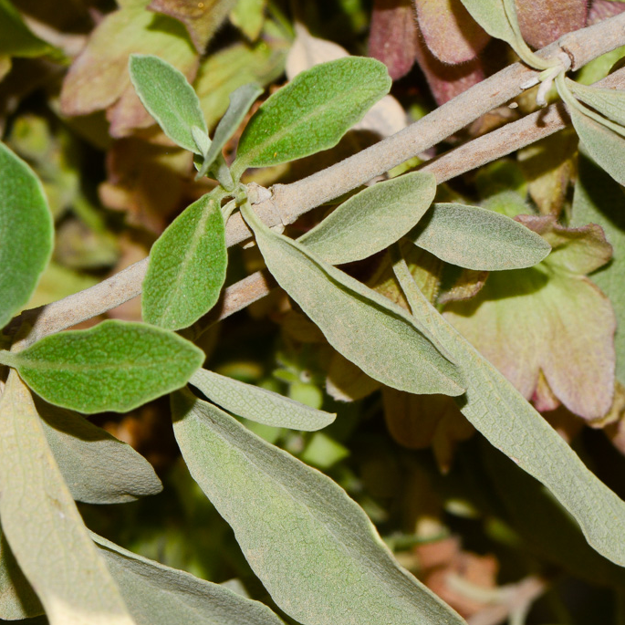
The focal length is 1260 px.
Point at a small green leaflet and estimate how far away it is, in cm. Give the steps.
Pixel: (352, 308)
Edge pixels: (242, 212), (459, 392)
Size in pixels = sqrt((459 - 242)^2 + (392 - 212)^2) = 282 px
True size: about 3.5 cm
Depth = focal length * true size / size in pixels = 1260 * 3.5 / 282 = 15.6 cm
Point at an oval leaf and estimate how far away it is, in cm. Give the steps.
Pixel: (107, 365)
Edge pixels: (5, 362), (201, 359)
Size in pixels = sqrt((201 - 5)^2 + (362 - 359)^2) = 196 px
True size: about 2.3 cm
Depth = focal length * true size / size in pixels = 1260 * 2.3 / 196 = 14.8 cm
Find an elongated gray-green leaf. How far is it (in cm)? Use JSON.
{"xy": [554, 462], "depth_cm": 16.2}
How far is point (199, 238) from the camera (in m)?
0.16
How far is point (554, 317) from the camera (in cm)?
18.8
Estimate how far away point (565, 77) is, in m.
0.16
